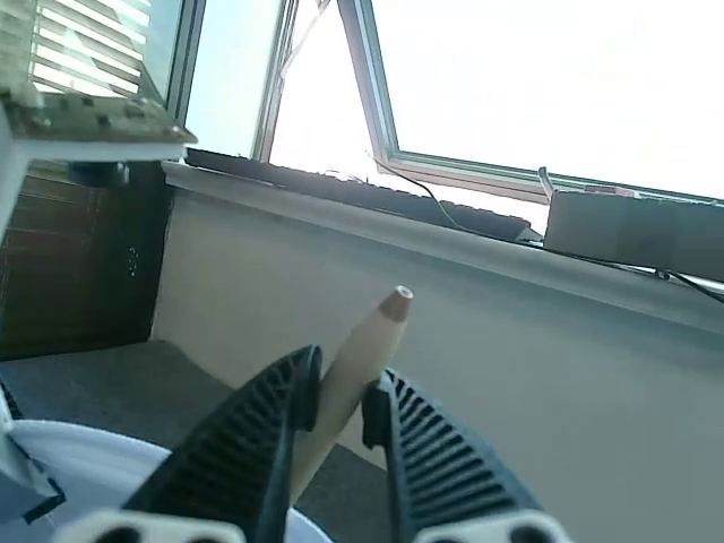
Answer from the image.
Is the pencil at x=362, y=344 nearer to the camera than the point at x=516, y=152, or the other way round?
the pencil at x=362, y=344

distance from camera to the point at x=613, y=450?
43.3 cm

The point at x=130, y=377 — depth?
60.8 cm

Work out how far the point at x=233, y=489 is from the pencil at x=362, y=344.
4.6 cm

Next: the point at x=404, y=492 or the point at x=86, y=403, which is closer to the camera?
the point at x=404, y=492

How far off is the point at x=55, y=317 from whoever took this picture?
69.1 cm

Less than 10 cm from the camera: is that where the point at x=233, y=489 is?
yes

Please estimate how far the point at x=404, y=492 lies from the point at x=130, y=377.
60.8 cm

